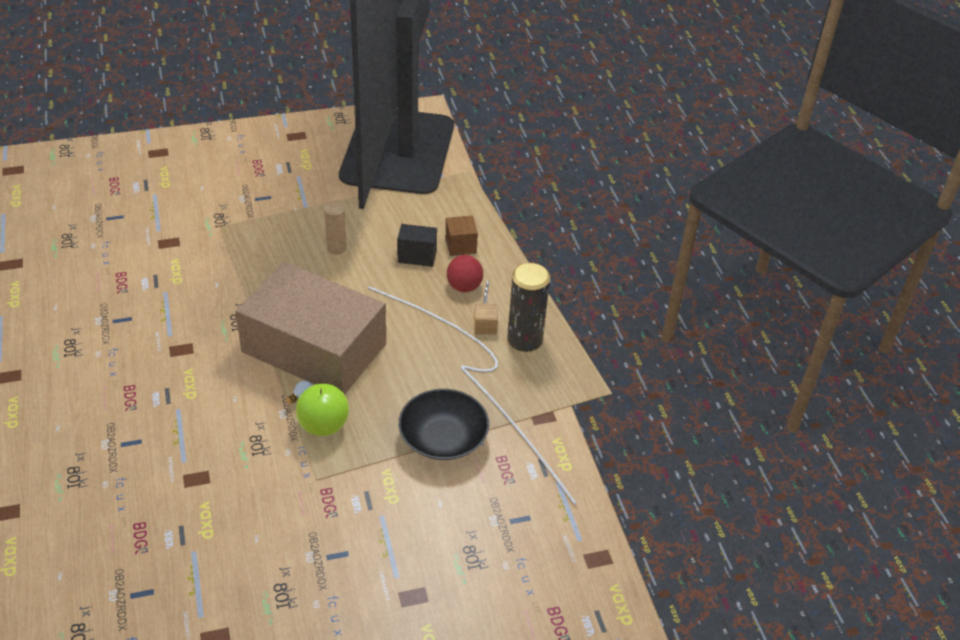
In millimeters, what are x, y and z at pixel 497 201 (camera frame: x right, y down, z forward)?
(48, -327, 3250)

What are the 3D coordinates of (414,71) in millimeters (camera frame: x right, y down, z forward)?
(-106, -402, 1903)

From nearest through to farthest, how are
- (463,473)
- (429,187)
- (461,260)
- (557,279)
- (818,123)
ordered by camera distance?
(463,473) < (461,260) < (429,187) < (557,279) < (818,123)

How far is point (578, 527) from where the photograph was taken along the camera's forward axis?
150.3 cm

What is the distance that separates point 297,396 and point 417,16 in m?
0.653

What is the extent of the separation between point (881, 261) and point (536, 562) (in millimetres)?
1312

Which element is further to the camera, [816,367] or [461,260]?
[816,367]

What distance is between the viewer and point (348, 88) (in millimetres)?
3602

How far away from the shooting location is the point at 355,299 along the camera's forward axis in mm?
1655

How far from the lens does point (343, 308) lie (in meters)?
1.641

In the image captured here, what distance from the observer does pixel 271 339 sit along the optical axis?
163.1 cm

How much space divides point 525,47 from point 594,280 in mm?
1099

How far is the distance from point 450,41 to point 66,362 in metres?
2.402

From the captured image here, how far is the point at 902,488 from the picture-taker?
2.608 metres

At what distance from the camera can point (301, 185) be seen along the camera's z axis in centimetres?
196.3

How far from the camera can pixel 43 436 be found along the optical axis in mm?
1570

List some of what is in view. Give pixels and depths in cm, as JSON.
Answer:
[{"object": "can", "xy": [528, 307], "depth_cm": 164.2}, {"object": "cylinder", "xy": [335, 228], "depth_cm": 180.5}]

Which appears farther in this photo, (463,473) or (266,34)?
(266,34)
